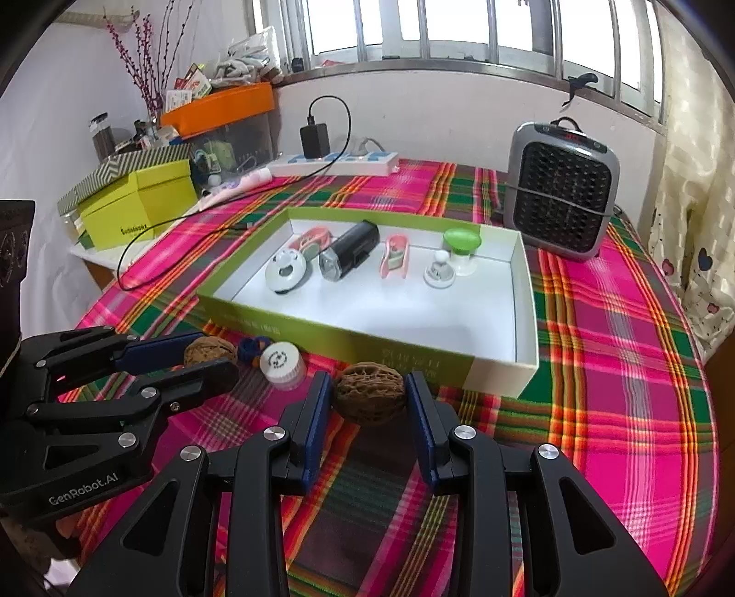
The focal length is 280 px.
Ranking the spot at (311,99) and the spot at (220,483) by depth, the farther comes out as the spot at (311,99).
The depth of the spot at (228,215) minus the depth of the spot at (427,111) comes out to -8.9 cm.
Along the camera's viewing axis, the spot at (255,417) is 15.9 cm out.
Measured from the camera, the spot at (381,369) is 11.4 cm away.
